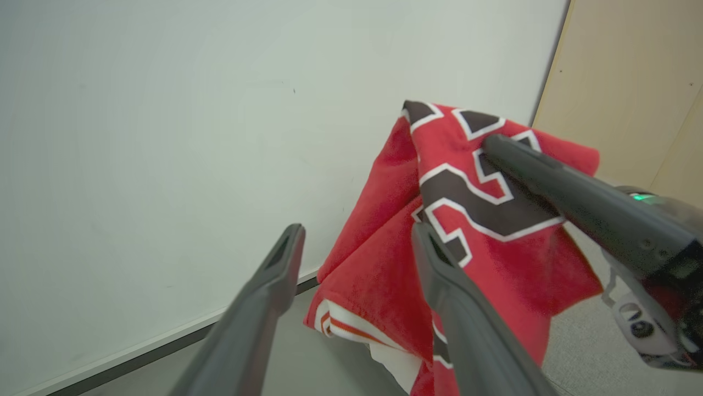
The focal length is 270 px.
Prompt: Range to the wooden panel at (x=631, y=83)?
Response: 93 centimeters

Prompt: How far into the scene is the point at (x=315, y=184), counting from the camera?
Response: 74 centimeters

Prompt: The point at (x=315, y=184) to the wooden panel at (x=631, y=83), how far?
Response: 121 centimeters

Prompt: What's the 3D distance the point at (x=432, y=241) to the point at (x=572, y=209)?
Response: 7 centimeters

